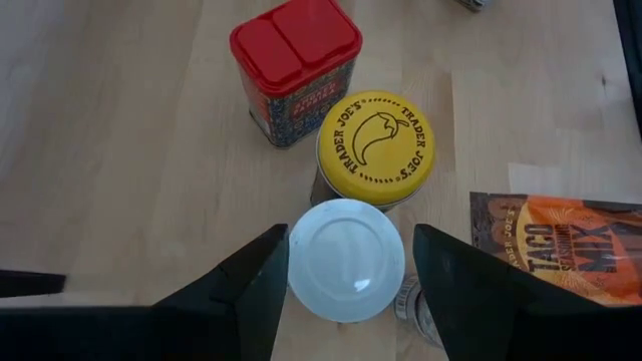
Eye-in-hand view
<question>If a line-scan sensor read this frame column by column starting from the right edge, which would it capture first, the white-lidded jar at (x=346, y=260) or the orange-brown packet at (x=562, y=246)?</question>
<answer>The orange-brown packet</answer>
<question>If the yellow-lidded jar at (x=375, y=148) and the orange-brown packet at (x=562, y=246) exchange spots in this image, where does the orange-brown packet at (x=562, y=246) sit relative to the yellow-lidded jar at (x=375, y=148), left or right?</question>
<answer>Left</answer>
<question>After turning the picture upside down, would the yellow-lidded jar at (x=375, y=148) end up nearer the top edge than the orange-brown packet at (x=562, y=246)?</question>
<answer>No</answer>
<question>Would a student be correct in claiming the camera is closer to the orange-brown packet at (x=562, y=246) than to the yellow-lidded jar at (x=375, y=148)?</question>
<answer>No</answer>
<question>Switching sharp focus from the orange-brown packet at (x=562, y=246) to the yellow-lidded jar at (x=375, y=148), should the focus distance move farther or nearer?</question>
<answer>Nearer</answer>
